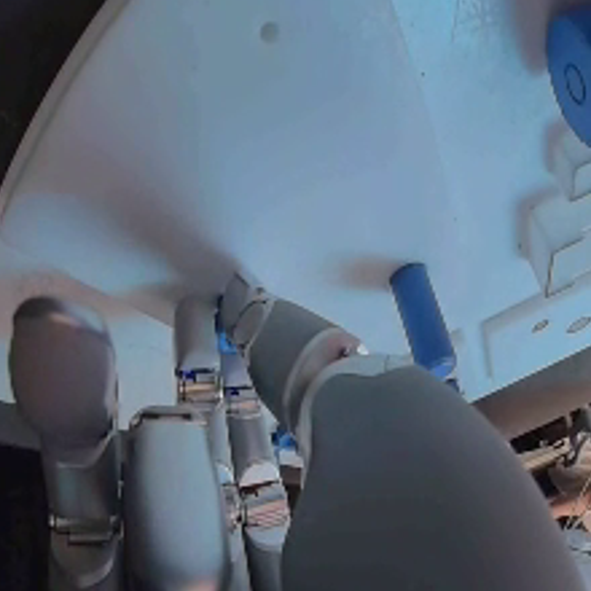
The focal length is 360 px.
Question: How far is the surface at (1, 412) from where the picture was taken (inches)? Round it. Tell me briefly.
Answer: The camera is separated from the surface at (1, 412) by 7 inches.

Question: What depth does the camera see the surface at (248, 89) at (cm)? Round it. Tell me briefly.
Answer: The surface at (248, 89) lies at roughly 9 centimeters from the camera.

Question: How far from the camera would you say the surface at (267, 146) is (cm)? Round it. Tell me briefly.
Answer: In camera coordinates, the surface at (267, 146) has a depth of 11 centimeters.

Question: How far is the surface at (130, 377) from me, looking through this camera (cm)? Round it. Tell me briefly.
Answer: The camera is separated from the surface at (130, 377) by 18 centimeters.

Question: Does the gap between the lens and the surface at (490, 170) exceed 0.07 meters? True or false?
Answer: True.

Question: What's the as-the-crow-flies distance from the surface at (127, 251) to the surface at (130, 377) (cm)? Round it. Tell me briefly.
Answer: The straight-line distance between the surface at (127, 251) and the surface at (130, 377) is 8 centimeters.

